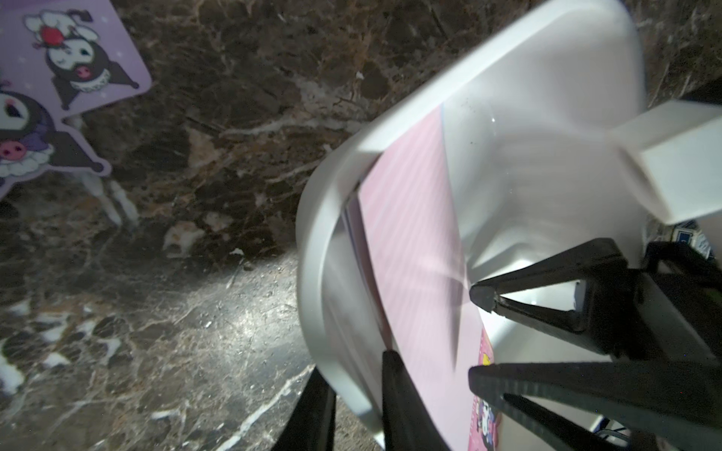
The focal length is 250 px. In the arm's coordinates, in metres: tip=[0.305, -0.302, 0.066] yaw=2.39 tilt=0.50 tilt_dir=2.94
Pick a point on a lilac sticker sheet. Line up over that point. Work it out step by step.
Lilac sticker sheet: at (71, 63)
Going straight down, the gripper lands at: (316, 297)
Gap right in the image ≈ -0.081 m
Gap up in the image ≈ 0.100 m
Image right, in the arm's axes = (cos(yaw), sin(yaw)) = (cos(2.39), sin(2.39)) = (-0.731, 0.683)
Image up, in the arm's axes = (-sin(yaw), cos(yaw)) = (-0.683, -0.731)
Move = gap right × image right + gap up × image up = -0.081 × (-0.731, 0.683) + 0.100 × (-0.683, -0.731) = (-0.009, -0.128) m
Goal = tip + move = (0.305, -0.302) + (-0.009, -0.128) = (0.296, -0.430) m
Length of the move = √((-0.009)² + (-0.128)²) = 0.128 m
Already lined up (within 0.02 m)? 0.128 ≥ 0.02, so no
